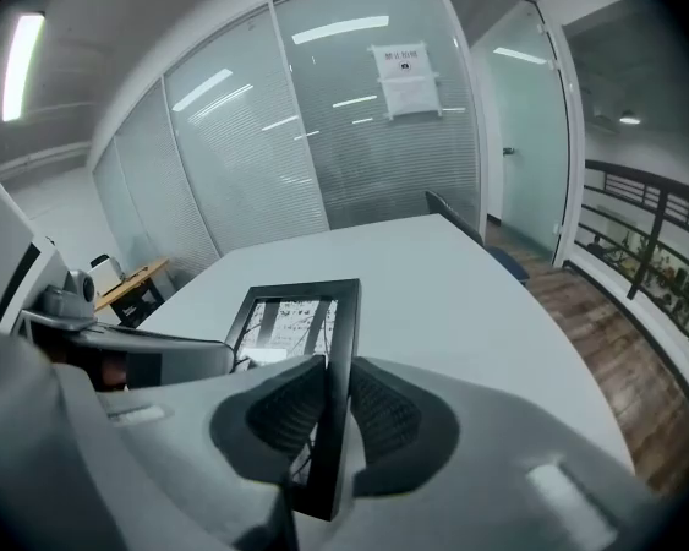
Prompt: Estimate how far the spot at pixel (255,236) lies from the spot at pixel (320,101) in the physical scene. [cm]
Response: 112.8 centimeters

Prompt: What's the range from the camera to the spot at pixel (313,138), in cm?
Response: 101.1 centimeters

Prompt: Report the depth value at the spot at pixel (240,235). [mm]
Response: 1443 millimeters

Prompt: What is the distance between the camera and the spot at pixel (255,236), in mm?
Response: 1436 millimeters

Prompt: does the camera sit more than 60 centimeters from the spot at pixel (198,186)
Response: Yes

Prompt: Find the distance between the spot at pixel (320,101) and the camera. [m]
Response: 0.874 meters

